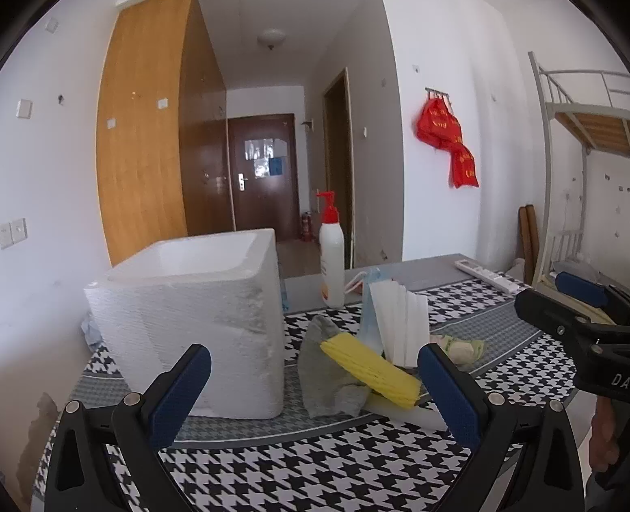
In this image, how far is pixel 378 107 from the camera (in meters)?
1.472

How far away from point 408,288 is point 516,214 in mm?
2042

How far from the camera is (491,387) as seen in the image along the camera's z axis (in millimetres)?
213

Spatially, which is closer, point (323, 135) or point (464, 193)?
point (464, 193)

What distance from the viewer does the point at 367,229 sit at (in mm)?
1964

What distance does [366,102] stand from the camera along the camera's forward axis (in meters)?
1.608

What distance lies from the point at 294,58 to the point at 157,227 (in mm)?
2589

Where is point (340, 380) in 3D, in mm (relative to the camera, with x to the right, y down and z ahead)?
(31, 144, 264)

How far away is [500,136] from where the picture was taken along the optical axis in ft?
4.682

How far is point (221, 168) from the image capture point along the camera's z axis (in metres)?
2.696

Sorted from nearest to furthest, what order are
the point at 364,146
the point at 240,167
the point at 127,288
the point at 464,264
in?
the point at 127,288
the point at 464,264
the point at 364,146
the point at 240,167

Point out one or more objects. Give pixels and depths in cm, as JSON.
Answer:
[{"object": "white foam box", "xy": [190, 314], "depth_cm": 17.1}, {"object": "grey cloth", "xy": [328, 375], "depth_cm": 27.5}]

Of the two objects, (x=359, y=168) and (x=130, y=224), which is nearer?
(x=130, y=224)

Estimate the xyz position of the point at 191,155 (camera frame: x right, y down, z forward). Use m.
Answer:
(-0.801, -0.672, 1.400)

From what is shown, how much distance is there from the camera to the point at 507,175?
1541mm

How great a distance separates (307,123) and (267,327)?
3579 millimetres

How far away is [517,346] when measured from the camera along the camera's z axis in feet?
0.880

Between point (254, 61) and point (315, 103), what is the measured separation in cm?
99.5
